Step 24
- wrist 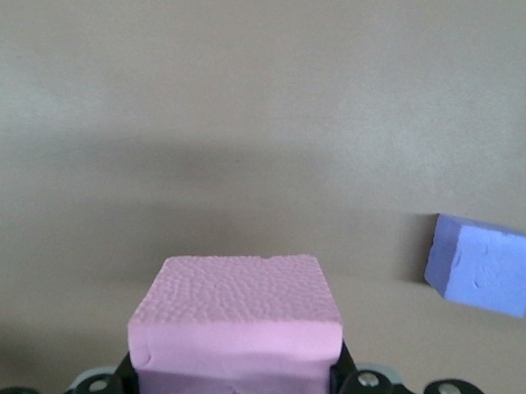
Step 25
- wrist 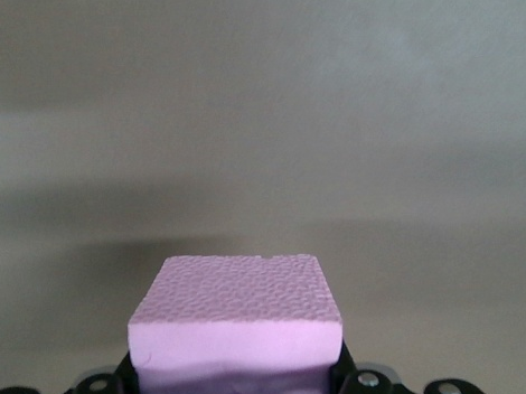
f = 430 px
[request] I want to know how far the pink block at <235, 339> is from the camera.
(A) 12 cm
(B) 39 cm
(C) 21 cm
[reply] A
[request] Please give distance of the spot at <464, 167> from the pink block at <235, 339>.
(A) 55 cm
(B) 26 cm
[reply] B
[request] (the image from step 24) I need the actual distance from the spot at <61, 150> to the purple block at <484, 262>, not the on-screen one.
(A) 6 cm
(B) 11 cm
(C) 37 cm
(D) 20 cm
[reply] C
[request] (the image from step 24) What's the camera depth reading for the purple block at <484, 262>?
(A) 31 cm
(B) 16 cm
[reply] A
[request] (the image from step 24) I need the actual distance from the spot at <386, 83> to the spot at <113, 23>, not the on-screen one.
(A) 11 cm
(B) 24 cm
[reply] B
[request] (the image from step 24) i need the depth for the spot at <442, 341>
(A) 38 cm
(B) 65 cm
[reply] A
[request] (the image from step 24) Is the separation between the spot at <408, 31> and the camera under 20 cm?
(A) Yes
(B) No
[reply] B
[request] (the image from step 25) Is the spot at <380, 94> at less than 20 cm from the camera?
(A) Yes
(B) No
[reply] B
